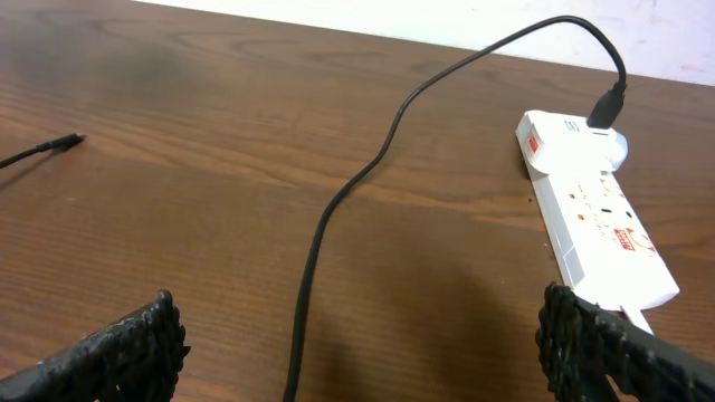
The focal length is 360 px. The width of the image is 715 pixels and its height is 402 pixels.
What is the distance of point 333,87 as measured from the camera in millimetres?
411

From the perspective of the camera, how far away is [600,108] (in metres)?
0.288

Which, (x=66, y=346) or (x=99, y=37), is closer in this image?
(x=66, y=346)

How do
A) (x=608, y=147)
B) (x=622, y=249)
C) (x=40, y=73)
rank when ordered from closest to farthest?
(x=622, y=249)
(x=608, y=147)
(x=40, y=73)

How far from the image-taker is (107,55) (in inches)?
17.18

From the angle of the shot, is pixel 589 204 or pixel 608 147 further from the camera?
pixel 608 147

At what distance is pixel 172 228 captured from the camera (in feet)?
0.832

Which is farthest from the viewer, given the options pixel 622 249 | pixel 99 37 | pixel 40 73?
pixel 99 37

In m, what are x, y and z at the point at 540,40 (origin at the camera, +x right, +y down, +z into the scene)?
(0.266, -0.227, 0.515)

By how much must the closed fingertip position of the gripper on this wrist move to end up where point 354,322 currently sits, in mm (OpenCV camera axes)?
(0, 37, 117)

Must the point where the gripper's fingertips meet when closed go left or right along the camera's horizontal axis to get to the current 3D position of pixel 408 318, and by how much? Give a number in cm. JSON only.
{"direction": "right", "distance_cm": 3.2}

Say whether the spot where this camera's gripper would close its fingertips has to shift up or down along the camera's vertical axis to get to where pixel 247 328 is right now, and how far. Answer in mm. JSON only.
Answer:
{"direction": "down", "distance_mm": 39}

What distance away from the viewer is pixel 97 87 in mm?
382

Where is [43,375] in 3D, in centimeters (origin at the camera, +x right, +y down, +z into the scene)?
(-5.2, 3.0, 6.0)

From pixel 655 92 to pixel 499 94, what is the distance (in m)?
0.215

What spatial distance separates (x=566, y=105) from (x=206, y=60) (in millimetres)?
430

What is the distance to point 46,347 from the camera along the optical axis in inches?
7.54

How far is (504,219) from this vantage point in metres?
0.278

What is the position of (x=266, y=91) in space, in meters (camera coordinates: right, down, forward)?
(-0.096, -0.119, 0.396)

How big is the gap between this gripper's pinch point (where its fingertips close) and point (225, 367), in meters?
0.128

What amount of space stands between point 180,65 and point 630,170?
491 millimetres

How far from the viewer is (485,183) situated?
0.308 metres

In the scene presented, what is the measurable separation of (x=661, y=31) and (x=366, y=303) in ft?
1.861

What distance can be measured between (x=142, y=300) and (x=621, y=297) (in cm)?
29.1

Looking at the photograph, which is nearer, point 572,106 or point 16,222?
point 16,222

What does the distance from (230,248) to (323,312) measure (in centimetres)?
7.9

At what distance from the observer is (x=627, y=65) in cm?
52.1
